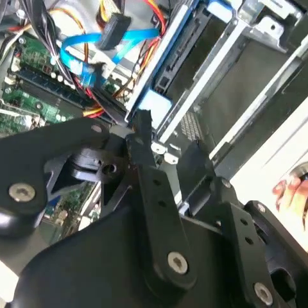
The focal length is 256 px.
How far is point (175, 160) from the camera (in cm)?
22.4
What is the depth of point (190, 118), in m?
0.322
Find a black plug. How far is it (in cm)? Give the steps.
Pixel: (116, 29)
Edge pixels: (103, 50), (123, 14)
Apparent span = √((123 - 103)² + (50 - 14)²) = 41 px
Physical span ≈ 2.5 cm
Depth = focal length × physical span / apparent span = 256 × 2.5 / 41 = 15.6 cm
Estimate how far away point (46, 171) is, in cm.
8.0
